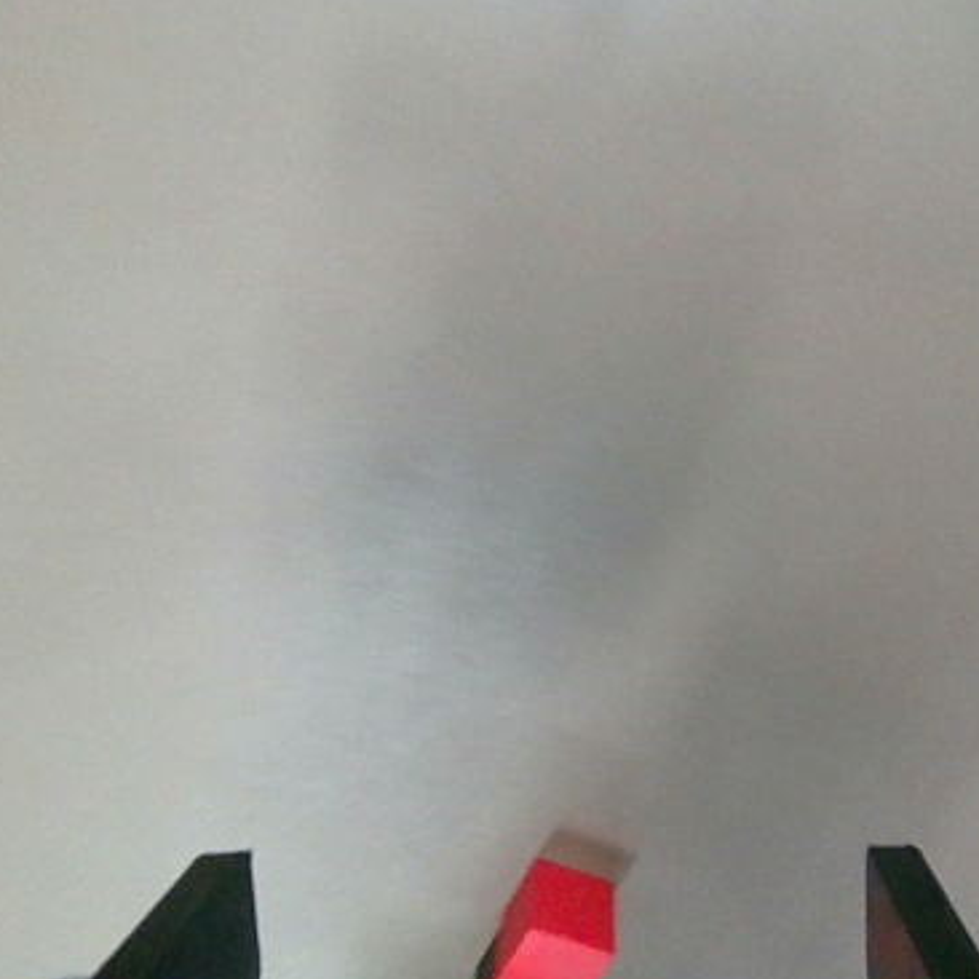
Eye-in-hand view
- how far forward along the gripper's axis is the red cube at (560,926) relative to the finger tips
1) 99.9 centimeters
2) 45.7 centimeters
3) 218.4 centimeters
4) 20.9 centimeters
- 4) 20.9 centimeters
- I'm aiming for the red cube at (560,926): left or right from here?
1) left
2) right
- 1) left
